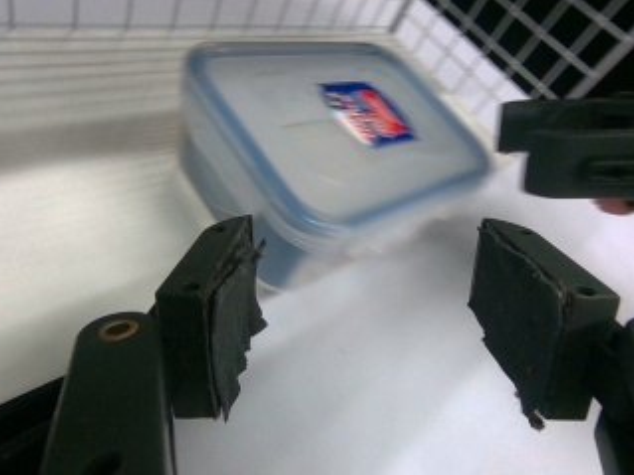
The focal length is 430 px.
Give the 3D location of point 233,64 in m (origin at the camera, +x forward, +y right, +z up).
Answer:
(0.160, -0.031, 0.064)

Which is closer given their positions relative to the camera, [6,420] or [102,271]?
[6,420]

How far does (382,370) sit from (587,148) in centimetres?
11.8

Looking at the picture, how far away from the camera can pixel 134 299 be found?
0.484 ft

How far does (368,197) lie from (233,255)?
0.075 meters

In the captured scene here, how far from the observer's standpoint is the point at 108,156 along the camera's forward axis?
177 mm

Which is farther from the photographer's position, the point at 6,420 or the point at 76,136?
the point at 76,136

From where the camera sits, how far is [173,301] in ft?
0.224

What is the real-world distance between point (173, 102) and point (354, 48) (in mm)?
92

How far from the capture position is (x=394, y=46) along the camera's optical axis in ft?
1.200

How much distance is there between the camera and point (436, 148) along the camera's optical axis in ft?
0.602

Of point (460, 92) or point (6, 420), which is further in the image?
point (460, 92)

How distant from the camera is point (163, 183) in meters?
0.181

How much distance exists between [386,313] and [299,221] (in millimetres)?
94

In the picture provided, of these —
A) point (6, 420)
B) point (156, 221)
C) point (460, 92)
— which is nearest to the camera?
point (6, 420)

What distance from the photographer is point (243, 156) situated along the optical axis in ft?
0.458

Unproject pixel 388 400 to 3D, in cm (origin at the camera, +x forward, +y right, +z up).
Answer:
(18.0, 3.0, -6.8)

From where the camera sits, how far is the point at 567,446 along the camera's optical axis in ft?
0.671

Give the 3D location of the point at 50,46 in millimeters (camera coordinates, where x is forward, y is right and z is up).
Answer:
(200, -123, 88)

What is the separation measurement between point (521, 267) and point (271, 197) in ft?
0.268

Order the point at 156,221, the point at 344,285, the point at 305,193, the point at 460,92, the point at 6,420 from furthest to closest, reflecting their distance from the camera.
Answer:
1. the point at 460,92
2. the point at 344,285
3. the point at 156,221
4. the point at 305,193
5. the point at 6,420

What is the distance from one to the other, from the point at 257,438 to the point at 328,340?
5.0cm

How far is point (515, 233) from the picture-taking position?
79 mm
